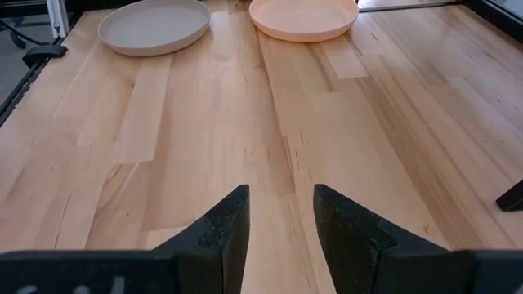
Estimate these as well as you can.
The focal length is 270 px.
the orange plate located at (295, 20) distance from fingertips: 42.7 cm
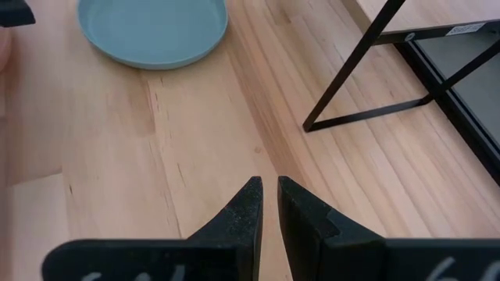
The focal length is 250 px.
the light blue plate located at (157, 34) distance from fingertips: 29.8 cm
